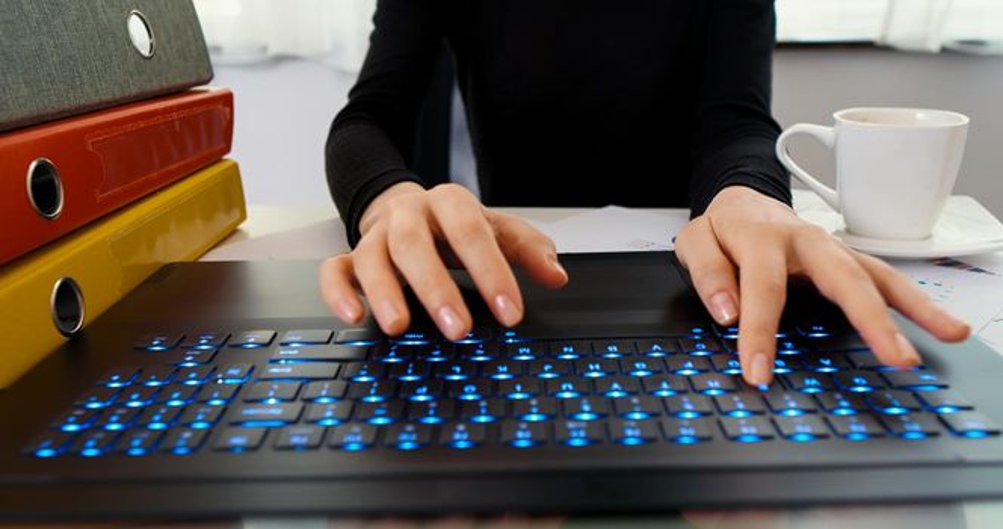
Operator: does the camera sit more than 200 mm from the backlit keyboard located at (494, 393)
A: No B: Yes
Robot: B
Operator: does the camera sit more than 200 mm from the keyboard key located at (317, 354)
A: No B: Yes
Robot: B
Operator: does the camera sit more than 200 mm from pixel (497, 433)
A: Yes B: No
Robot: A
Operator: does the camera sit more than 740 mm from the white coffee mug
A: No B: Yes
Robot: A
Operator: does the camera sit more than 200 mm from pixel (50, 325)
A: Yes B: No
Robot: A
